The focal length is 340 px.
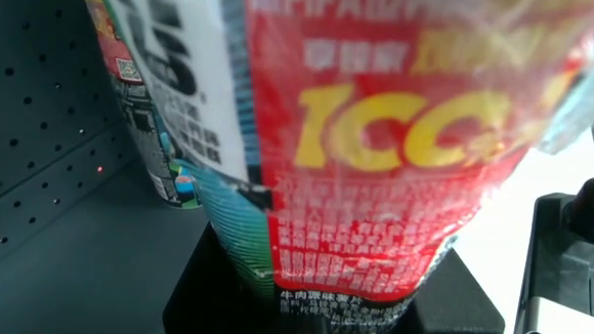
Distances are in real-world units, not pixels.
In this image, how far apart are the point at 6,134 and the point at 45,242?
105 mm

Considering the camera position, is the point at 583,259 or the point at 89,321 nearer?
the point at 89,321

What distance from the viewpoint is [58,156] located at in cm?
28.7

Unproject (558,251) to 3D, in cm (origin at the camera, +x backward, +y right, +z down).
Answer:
(-46.0, 35.6, 11.5)

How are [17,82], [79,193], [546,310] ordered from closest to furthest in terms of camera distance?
1. [17,82]
2. [79,193]
3. [546,310]

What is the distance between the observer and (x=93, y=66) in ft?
0.93

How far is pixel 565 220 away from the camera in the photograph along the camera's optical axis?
0.48 metres

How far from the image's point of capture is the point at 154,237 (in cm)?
31.2

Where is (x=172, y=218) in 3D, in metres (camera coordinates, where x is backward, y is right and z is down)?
(-0.327, -0.124, 0.051)

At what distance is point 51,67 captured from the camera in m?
0.25

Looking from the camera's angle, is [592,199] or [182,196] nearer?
[182,196]

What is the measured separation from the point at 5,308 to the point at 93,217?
0.313ft

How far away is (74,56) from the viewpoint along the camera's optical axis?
0.27m

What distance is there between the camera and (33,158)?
0.27m

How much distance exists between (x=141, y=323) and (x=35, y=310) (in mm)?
87

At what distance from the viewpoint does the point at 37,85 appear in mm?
250

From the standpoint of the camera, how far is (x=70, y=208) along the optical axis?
31.6cm

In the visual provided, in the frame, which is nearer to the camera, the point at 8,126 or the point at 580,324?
the point at 8,126

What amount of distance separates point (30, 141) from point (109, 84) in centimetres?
8.3

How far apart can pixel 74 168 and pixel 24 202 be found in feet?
0.16

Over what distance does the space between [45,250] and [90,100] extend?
0.14 meters

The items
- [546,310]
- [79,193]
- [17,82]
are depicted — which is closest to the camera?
[17,82]

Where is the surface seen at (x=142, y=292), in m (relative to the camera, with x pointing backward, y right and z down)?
(-0.273, -0.130, 0.106)
